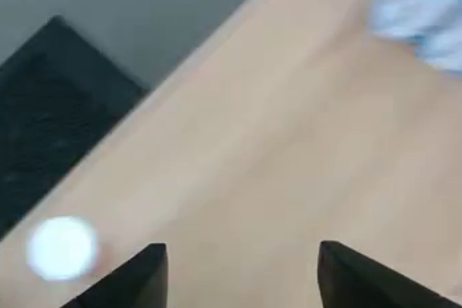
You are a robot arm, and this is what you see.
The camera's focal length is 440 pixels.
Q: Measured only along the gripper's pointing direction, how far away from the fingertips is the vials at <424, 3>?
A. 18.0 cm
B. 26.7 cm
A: A
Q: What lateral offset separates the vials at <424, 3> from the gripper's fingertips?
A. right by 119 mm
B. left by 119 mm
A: A
